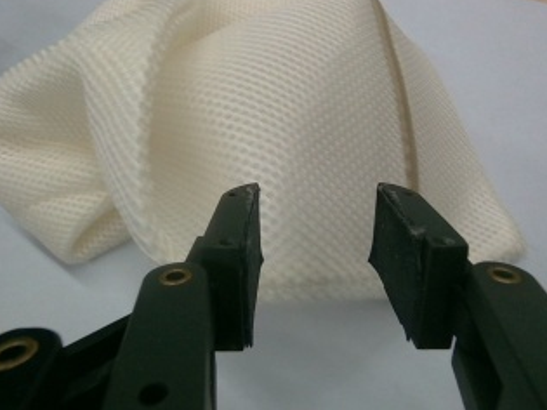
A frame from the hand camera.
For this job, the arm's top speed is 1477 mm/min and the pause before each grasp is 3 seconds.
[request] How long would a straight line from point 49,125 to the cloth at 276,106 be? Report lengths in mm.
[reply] ~134 millimetres
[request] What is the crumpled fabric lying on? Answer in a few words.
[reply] On a plain, pale surface.
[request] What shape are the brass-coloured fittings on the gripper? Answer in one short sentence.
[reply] They are round rings with a hole in the middle.
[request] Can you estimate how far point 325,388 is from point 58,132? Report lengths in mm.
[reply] ~197 millimetres
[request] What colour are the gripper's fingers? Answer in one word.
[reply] Black
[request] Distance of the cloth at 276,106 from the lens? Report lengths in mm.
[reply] ~164 millimetres
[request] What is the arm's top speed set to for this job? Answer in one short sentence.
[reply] The arm's top speed is set to 1477 mm/min.
